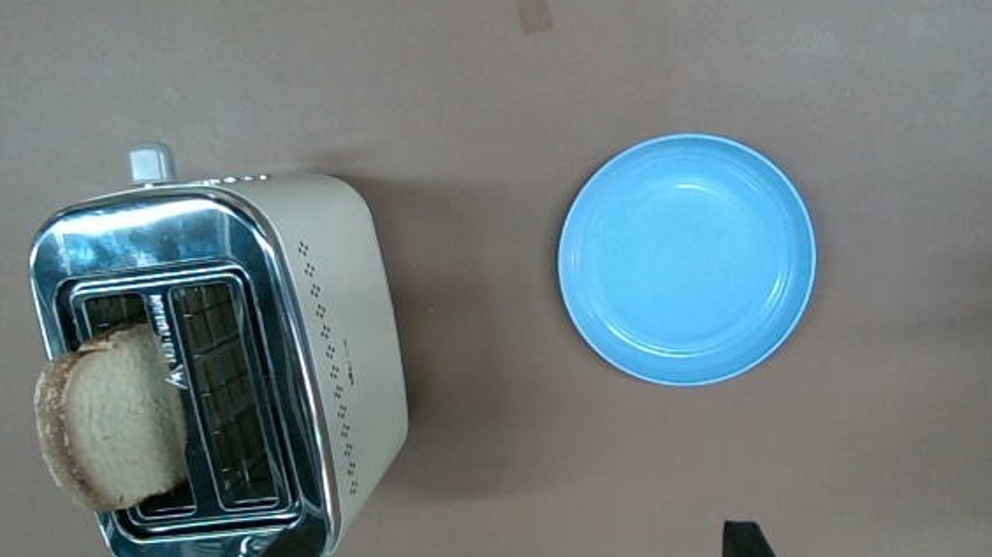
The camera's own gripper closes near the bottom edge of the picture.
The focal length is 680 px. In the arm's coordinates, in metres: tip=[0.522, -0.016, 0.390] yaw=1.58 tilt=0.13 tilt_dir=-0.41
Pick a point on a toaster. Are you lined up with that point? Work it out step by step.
Toaster: pixel (255, 276)
Where the gripper would land: (581, 257)
Gap right in the image ≈ -0.176 m
Gap up in the image ≈ 0.023 m, ignoring height (the point only appears below the landing spot because of the viewpoint)
Image right, in the arm's axes = (cos(yaw), sin(yaw)) = (cos(1.58), sin(1.58)) = (-0.009, 1.000)
Image up, in the arm's axes = (-sin(yaw), cos(yaw)) = (-1.000, -0.009)
Move = gap right · image right + gap up · image up = -0.176 · (-0.009, 1.000) + 0.023 · (-1.000, -0.009) = (-0.021, -0.176) m
New position = tip + move = (0.522, -0.016) + (-0.021, -0.176) = (0.501, -0.192) m
Distance to move = √((-0.021)² + (-0.176)²) = 0.177 m
Lined up (within 0.02 m)? 0.177 ≥ 0.02, so no
